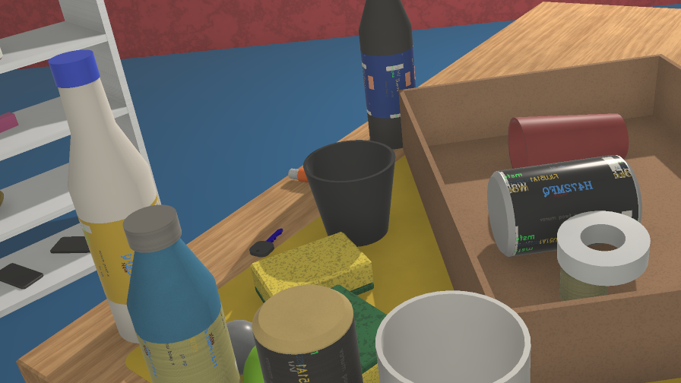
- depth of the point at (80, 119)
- 47.6 cm
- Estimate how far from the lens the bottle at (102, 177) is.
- 48.7 cm
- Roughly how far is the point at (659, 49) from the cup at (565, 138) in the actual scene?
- 44.3 cm
